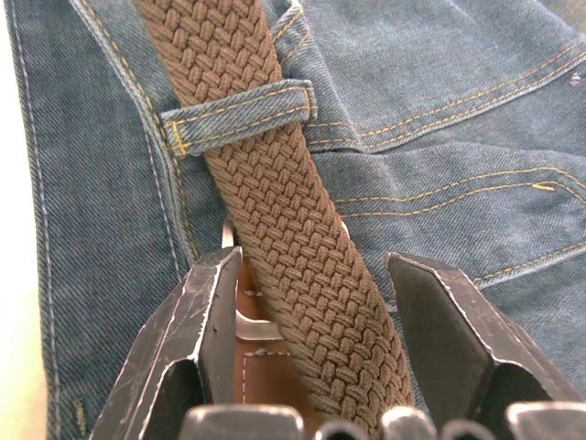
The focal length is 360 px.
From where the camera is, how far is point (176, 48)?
0.102 m

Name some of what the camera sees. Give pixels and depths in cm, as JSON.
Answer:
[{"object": "silver buckle", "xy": [245, 321], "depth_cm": 9.9}]

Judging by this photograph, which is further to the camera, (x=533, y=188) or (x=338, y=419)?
(x=533, y=188)

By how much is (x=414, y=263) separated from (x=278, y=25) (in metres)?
0.098

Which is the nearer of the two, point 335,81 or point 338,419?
point 338,419

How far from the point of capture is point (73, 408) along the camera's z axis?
0.289 ft

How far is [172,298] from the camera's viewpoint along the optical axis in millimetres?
70

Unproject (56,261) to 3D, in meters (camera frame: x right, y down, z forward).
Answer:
(-0.068, 0.012, 0.102)

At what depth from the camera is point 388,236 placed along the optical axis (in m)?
0.119

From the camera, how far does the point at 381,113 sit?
139mm

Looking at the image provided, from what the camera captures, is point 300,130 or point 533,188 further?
point 533,188

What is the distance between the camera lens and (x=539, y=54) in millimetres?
169

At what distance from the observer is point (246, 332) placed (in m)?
0.098

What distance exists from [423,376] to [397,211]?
57 millimetres

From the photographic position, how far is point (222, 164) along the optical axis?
4.17 inches

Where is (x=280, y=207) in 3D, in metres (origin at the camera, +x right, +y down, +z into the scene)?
(-0.004, -0.003, 0.106)

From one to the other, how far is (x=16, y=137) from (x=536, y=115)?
0.674 ft

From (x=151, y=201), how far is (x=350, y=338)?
0.234 ft
